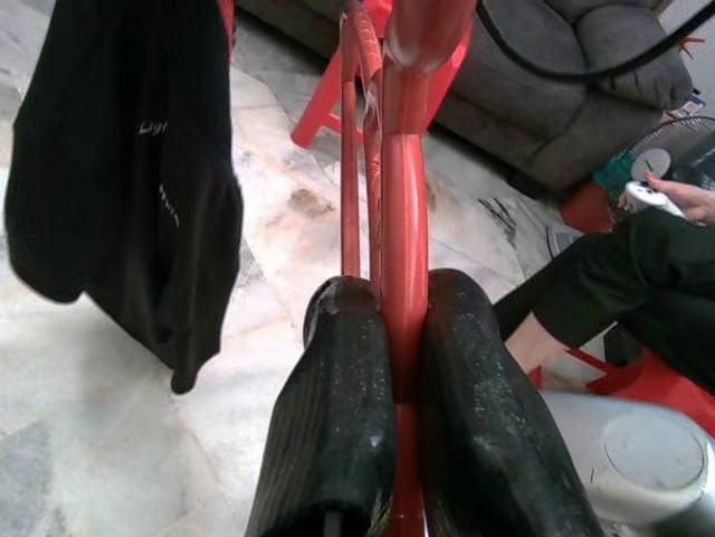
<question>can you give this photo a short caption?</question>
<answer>gripper holding something red in a living room</answer>
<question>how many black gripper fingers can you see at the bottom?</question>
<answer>there are two black gripper fingers.</answer>
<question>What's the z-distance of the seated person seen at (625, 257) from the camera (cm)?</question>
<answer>~74.2 centimetres</answer>
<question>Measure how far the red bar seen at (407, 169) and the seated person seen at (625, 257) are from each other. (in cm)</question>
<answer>~78.6 centimetres</answer>
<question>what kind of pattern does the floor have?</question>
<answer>marble-like grey and white veining</answer>
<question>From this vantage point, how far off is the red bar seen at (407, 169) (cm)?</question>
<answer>~8.1 centimetres</answer>
